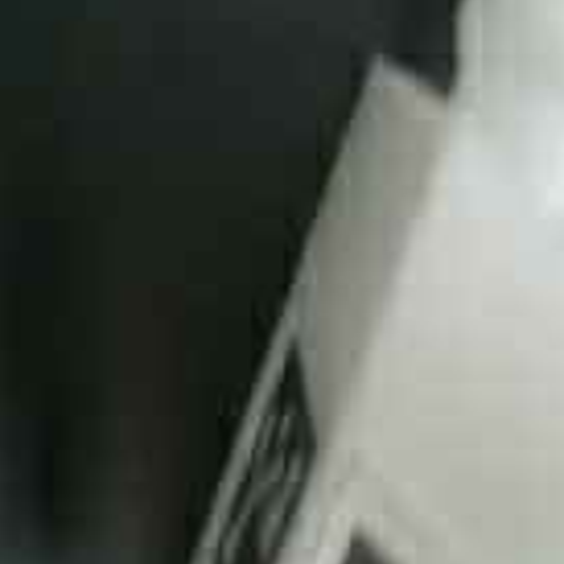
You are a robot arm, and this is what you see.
**Question:** Which object has the greater depth, the spot at x=327, y=557 or the spot at x=327, y=228?
A: the spot at x=327, y=228 B: the spot at x=327, y=557
**Answer:** A

**Question:** Which object has the greater depth, the spot at x=220, y=306 or the spot at x=356, y=553?
A: the spot at x=356, y=553 B: the spot at x=220, y=306
**Answer:** B

**Question:** Which object has the greater depth, the spot at x=368, y=446 or the spot at x=249, y=335?
A: the spot at x=368, y=446 B: the spot at x=249, y=335
**Answer:** B

**Question:** camera to the spot at x=450, y=401 distance pls
A: 0.191 m B: 0.109 m C: 0.062 m D: 0.035 m
**Answer:** C

**Question:** Based on this photo, what's the distance between the spot at x=220, y=306 and the spot at x=249, y=335, in m?
**Answer:** 0.005 m

